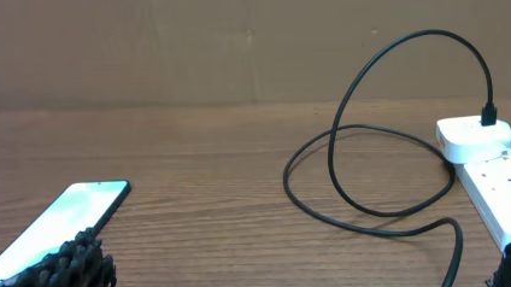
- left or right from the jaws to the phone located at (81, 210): Left
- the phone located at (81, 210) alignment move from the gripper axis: Left: 24 cm, down: 19 cm
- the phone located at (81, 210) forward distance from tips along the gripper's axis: 26 cm
